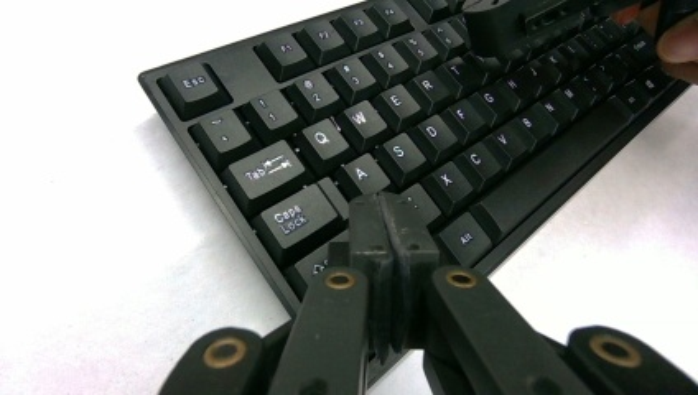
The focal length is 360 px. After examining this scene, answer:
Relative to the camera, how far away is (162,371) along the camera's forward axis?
0.105 meters

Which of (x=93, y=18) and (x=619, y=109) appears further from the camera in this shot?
(x=619, y=109)

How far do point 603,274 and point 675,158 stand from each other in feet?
0.353

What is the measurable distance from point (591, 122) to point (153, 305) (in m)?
0.204

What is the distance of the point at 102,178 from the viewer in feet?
0.403

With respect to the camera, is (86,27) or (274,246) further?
(86,27)

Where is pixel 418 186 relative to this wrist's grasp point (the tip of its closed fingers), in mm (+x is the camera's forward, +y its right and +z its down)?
(18, 16, -11)

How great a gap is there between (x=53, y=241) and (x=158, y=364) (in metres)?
0.052

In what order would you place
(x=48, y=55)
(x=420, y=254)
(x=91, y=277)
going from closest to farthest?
1. (x=420, y=254)
2. (x=91, y=277)
3. (x=48, y=55)

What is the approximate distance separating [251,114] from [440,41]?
0.315 ft

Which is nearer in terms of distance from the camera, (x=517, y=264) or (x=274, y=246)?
(x=274, y=246)

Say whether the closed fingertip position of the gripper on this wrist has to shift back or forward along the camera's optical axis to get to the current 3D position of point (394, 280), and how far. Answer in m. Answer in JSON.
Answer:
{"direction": "back", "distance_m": 0.040}

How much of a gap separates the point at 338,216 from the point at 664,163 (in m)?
0.206

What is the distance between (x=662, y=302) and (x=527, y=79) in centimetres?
12.0

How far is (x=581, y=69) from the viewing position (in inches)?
7.53

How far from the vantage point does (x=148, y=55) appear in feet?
0.488

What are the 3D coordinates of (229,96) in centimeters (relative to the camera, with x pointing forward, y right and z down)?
(13.0, -4.4, -3.7)

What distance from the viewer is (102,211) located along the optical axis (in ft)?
0.389

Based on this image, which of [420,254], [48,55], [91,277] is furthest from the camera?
[48,55]

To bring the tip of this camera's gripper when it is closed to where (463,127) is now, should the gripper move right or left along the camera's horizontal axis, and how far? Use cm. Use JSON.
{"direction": "right", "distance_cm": 3.8}

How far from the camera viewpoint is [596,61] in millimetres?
199

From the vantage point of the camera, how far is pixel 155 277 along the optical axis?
0.114m

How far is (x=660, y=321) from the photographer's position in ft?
0.519

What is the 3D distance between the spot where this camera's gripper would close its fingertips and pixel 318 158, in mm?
32

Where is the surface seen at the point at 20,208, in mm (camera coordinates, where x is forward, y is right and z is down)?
(113, -104, 3)

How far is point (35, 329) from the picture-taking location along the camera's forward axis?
10.1cm

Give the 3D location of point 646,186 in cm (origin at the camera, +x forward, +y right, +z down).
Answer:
(19.3, 16.2, -0.6)
